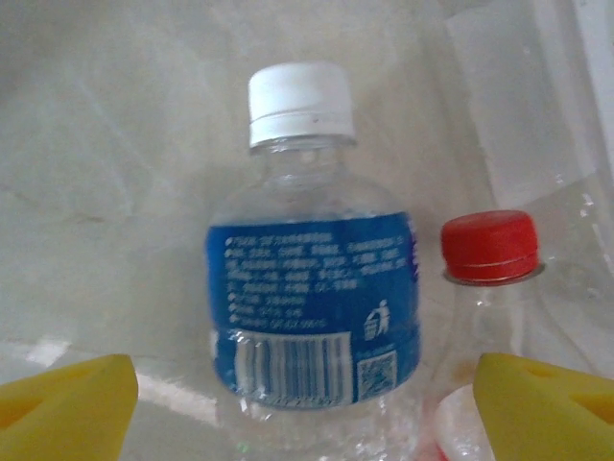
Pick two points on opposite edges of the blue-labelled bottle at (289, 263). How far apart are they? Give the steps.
Actual size ≈ 5.5 cm
Edges: (208, 267), (415, 258)
Size in the image = sqrt((415 - 208)^2 + (267 - 258)^2) = 207 px
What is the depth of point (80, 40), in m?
0.127
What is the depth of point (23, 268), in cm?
13.0
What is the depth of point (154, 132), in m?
0.134
